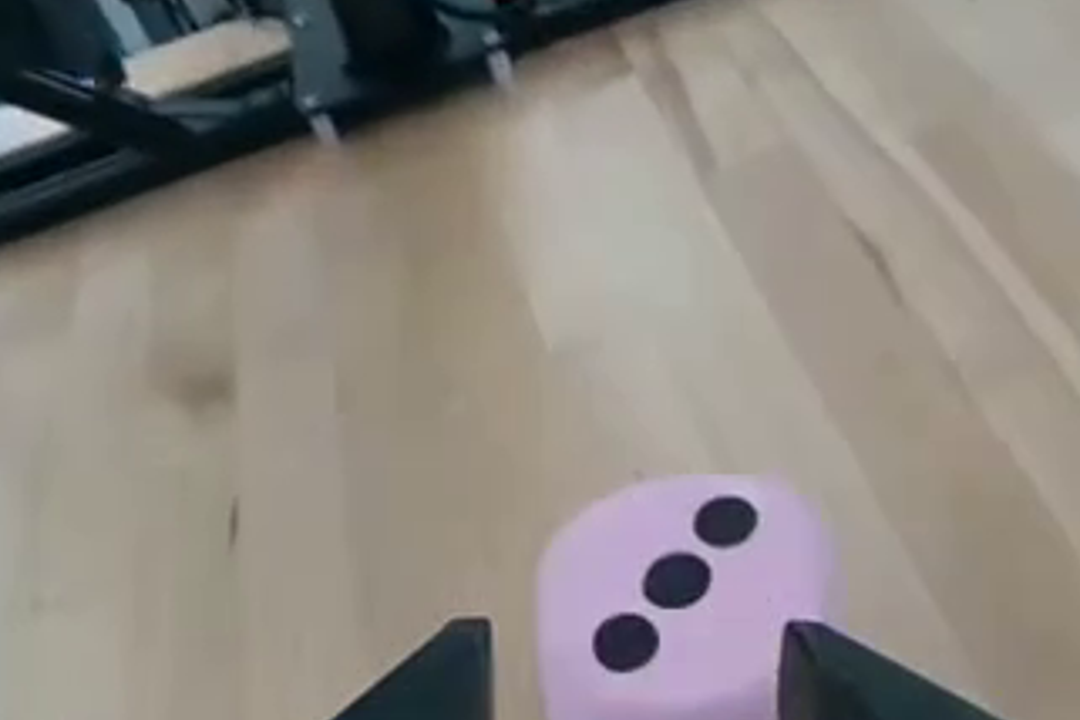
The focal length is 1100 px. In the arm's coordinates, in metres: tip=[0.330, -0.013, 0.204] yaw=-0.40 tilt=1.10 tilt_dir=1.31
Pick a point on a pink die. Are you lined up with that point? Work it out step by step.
Pink die: at (691, 657)
Spot straight below the gripper: below the image
Error right in the image ≈ -0.013 m
Error up in the image ≈ 0.087 m
Image right, in the arm's axes = (cos(yaw), sin(yaw)) = (cos(-0.40), sin(-0.40)) = (0.921, -0.389)
Image up, in the arm's axes = (-sin(yaw), cos(yaw)) = (0.389, 0.921)
Move = error right × image right + error up × image up = -0.013 × (0.921, -0.389) + 0.087 × (0.389, 0.921) = (0.022, 0.085) m
Goal = tip + move = (0.330, -0.013) + (0.022, 0.085) = (0.352, 0.072) m
Length of the move = √(0.022² + 0.085²) = 0.088 m
Lined up (within 0.02 m)? 0.088 ≥ 0.02, so no
